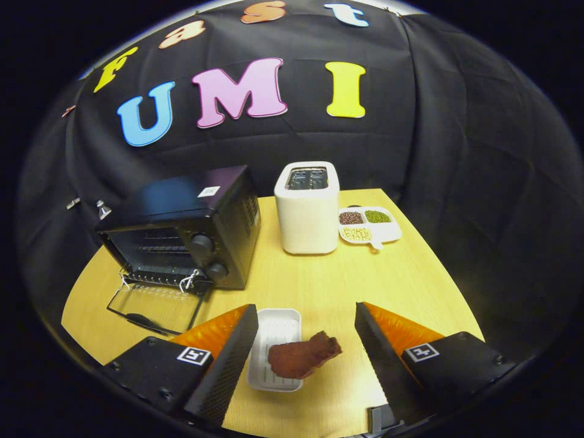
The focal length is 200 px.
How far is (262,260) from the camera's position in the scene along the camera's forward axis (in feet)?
1.369

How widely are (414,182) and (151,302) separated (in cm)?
108.5

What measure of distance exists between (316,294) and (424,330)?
0.256 metres

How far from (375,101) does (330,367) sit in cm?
94.1

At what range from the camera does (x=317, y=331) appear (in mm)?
255

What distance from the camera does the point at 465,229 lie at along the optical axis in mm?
580

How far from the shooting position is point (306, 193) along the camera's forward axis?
13.45 inches

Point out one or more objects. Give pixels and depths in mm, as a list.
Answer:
- white toaster [307,210]: 355 mm
- black toaster oven [185,228]: 261 mm
- small white tray [275,328]: 250 mm
- white dish [389,232]: 413 mm
- yellow table [334,286]: 329 mm

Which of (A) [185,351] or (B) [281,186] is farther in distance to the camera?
(B) [281,186]

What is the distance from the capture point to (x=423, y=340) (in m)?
0.067

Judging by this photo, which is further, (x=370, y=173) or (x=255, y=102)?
(x=370, y=173)

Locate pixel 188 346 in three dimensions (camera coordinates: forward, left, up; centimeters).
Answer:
(7.2, 5.5, -7.4)

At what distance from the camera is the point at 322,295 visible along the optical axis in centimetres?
31.5

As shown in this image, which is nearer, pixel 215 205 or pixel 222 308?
pixel 215 205

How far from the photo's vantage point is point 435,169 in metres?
0.665

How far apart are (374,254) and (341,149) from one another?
55.1 centimetres

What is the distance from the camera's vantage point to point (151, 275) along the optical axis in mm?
335

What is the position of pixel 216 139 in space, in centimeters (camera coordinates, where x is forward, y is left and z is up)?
(68.9, 29.9, 35.9)
